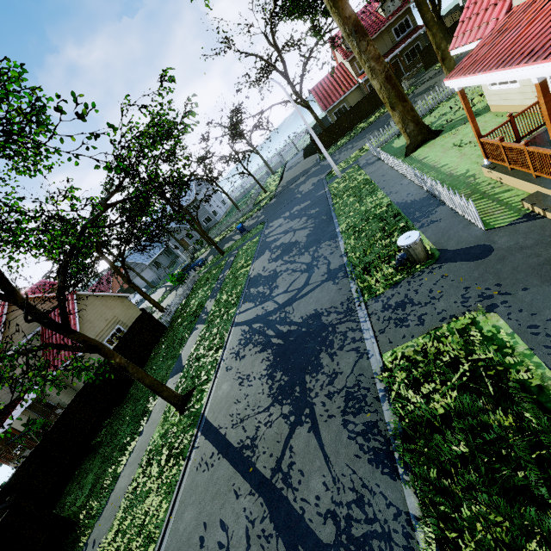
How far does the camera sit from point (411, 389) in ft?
19.7

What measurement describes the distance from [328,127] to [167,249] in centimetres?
3750

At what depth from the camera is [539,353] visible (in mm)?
4875

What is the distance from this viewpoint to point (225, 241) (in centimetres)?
3469

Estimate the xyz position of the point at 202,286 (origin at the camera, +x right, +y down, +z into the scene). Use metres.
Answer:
(-6.42, 0.95, 24.31)

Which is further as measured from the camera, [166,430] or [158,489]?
[166,430]

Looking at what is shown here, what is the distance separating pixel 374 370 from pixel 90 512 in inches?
463

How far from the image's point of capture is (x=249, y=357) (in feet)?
36.9

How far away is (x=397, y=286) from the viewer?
336 inches

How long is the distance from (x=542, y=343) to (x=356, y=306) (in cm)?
476

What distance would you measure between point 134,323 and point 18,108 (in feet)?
54.5

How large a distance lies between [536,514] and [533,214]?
663 centimetres

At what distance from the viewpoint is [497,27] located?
7359 mm

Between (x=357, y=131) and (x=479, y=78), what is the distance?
88.9 feet

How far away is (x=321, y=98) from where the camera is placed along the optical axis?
38.3 meters

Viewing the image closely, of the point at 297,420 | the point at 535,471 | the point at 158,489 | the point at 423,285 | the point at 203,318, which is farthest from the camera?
the point at 203,318

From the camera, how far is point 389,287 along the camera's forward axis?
28.6ft

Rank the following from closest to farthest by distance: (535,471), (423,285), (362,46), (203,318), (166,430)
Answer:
(535,471) → (423,285) → (166,430) → (362,46) → (203,318)

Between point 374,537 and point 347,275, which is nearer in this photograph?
point 374,537

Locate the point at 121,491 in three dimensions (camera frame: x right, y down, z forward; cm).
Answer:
(-557, 782, 999)

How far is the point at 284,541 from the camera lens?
5434 millimetres

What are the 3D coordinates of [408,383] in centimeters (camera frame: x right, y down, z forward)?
(291, 237, 604)

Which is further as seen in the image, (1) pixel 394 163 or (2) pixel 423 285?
(1) pixel 394 163
